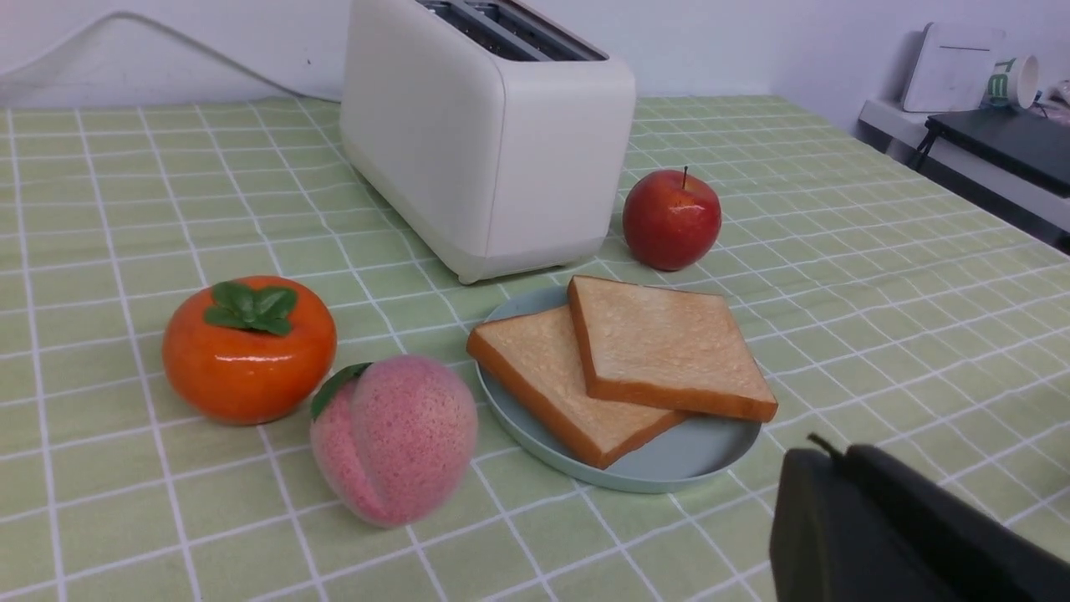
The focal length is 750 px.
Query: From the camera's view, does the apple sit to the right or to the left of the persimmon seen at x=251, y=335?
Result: Right
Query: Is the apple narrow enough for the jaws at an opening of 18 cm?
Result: Yes
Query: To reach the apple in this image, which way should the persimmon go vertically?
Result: Up
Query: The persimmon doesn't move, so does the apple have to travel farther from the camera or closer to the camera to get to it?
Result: Closer
